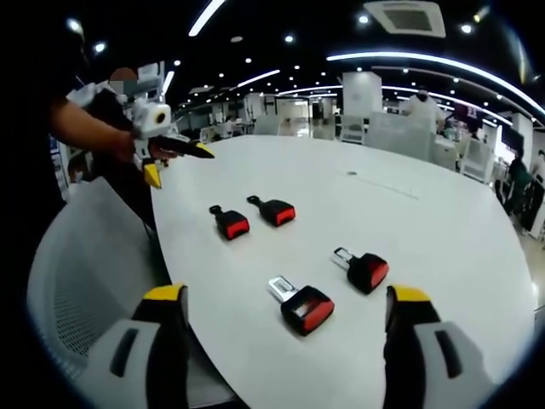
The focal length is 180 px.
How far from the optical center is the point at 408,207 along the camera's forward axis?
1.242ft

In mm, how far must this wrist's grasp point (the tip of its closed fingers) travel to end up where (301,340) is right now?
94

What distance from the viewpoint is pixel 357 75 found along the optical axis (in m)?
3.630

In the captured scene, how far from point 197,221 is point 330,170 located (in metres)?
0.479

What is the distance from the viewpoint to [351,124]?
8.639ft

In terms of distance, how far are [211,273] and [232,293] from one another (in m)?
0.056

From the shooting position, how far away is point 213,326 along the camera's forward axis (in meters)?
0.177

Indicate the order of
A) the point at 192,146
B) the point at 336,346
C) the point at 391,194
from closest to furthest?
the point at 336,346, the point at 192,146, the point at 391,194

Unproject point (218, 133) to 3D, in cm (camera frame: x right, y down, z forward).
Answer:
(-184.9, -235.9, 501.7)

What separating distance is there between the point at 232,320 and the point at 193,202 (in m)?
0.387

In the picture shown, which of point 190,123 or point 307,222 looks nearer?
point 307,222

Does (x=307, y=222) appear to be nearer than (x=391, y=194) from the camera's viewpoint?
Yes

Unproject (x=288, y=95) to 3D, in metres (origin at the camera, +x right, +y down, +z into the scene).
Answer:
(0.364, -4.133, 5.561)

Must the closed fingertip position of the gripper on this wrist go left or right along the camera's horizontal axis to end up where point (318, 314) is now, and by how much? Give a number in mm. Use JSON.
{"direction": "right", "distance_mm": 39}

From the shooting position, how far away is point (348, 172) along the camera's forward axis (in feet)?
1.994

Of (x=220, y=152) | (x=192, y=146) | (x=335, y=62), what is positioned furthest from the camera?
(x=335, y=62)

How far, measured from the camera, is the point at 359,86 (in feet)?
12.229

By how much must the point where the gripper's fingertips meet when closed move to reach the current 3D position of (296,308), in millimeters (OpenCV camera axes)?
(16, 44, 46)

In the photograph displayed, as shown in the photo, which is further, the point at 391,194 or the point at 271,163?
the point at 271,163

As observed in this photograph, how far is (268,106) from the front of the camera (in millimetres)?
5544

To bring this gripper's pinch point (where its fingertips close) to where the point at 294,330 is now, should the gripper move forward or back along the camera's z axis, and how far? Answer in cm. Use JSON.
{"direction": "forward", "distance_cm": 4.8}

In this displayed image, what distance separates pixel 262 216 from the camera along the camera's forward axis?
15.37 inches

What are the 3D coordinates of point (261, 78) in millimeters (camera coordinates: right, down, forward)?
(-586, -4467, 4965)

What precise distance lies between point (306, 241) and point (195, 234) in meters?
0.227

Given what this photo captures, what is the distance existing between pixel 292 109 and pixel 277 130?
4.811 meters

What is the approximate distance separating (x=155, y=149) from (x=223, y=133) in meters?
5.389

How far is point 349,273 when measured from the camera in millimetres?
222
